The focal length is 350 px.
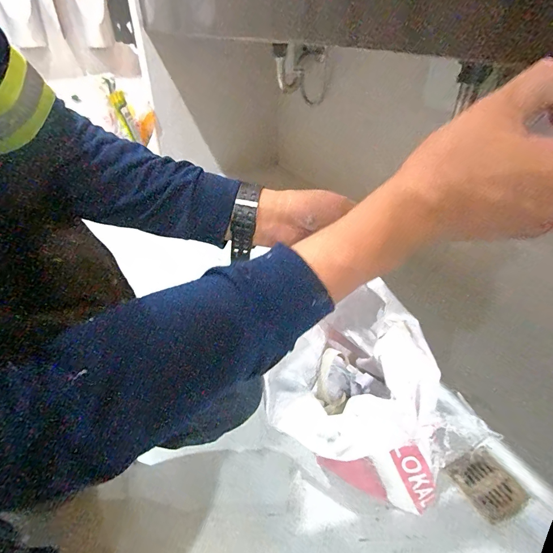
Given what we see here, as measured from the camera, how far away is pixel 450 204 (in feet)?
0.642

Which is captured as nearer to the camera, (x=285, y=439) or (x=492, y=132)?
(x=492, y=132)

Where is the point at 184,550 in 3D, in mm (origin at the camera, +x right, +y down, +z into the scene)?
(-131, 393, 495)

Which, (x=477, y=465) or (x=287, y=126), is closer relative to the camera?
(x=477, y=465)

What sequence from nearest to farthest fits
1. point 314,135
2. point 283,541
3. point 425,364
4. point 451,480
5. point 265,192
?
point 265,192 → point 425,364 → point 283,541 → point 451,480 → point 314,135

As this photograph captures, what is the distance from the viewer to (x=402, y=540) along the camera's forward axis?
504mm

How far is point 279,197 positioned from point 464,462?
0.571 metres

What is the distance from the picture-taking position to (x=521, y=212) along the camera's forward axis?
186 millimetres

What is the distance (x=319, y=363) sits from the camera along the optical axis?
58.9cm

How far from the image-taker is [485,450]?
613 millimetres

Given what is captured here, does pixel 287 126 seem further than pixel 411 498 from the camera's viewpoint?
Yes

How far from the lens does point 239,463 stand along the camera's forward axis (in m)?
0.594

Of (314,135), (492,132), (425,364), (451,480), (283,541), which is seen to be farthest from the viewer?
(314,135)

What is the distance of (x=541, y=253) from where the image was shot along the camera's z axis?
784 millimetres

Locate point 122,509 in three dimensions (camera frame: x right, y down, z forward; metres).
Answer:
(-0.236, 0.355, 0.527)

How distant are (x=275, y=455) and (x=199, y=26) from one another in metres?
1.953

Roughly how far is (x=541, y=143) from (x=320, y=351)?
484mm

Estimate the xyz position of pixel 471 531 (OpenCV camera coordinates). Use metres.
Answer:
(0.289, 0.377, 0.510)

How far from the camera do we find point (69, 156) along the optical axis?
0.314 metres

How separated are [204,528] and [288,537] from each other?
12.5 centimetres

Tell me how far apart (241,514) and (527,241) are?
0.813 metres

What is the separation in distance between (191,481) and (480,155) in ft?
2.009

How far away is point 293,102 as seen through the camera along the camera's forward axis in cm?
172.6
